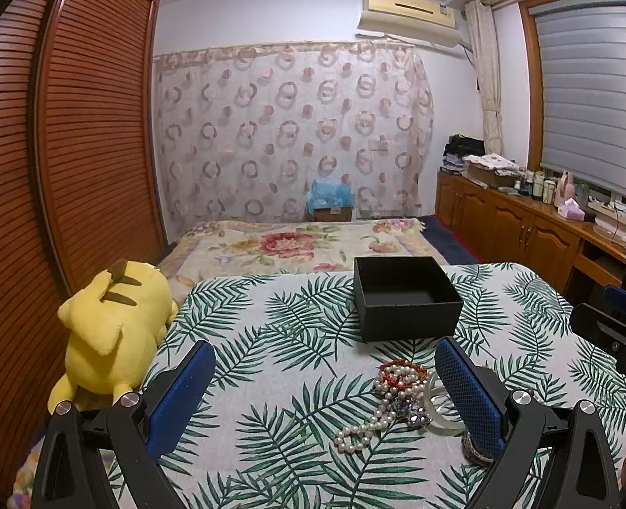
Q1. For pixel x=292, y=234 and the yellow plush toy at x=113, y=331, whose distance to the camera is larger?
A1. Between pixel x=292, y=234 and the yellow plush toy at x=113, y=331, the more distant from the lens is pixel x=292, y=234.

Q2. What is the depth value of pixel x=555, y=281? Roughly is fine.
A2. Pixel x=555, y=281 lies at roughly 1.0 m from the camera.

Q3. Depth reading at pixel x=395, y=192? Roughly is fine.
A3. In this image, the depth of pixel x=395, y=192 is roughly 2.2 m.

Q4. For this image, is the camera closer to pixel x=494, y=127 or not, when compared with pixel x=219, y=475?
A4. nope

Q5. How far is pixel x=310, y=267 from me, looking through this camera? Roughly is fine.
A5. Pixel x=310, y=267 lies at roughly 1.1 m from the camera.

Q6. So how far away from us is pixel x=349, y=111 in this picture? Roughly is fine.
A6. The scene depth at pixel x=349, y=111 is 2.0 m.

